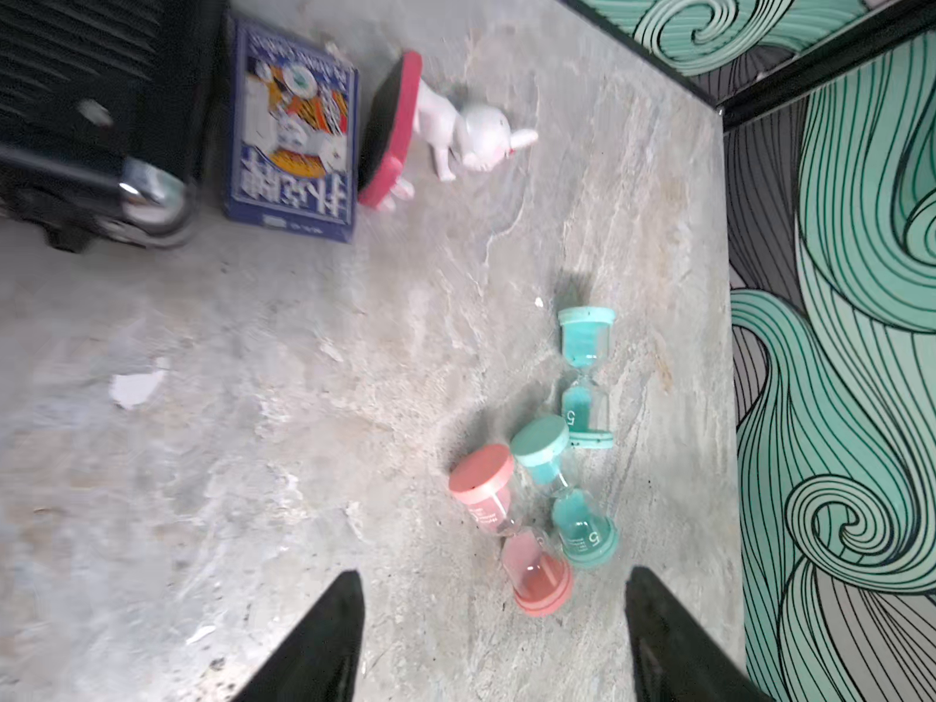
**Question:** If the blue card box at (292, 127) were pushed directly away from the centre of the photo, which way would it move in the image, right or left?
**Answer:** Left.

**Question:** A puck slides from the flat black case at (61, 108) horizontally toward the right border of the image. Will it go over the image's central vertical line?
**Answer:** Yes.

